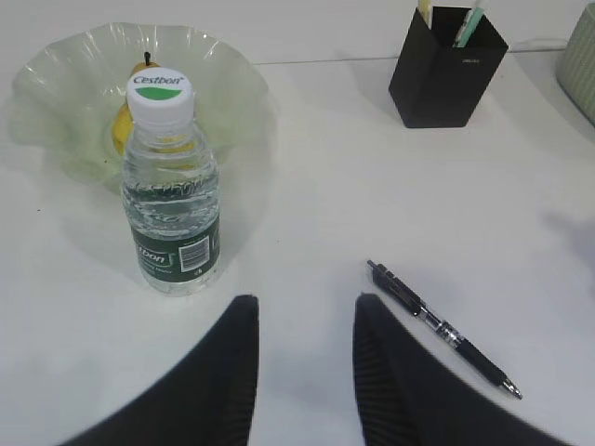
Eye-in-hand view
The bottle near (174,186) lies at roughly 26cm from the camera.
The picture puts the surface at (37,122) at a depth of 39cm.
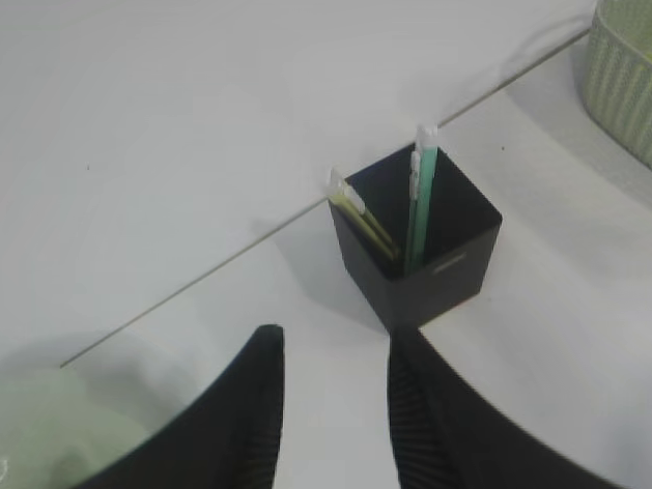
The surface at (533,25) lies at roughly 48cm from the camera.
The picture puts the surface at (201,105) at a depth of 49cm.
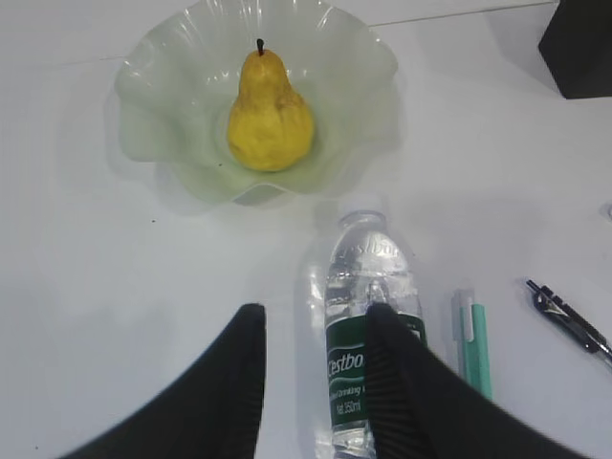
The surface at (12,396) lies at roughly 30cm from the camera.
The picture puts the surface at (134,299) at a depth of 33cm.
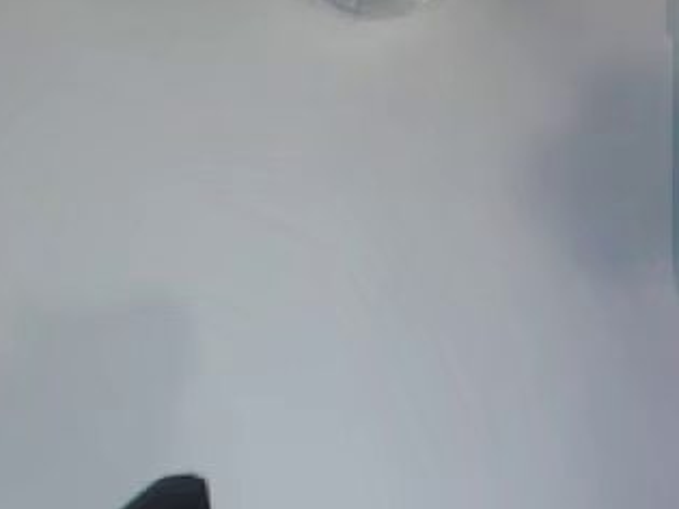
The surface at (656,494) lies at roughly 32cm from the camera.
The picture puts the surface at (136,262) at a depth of 36cm.
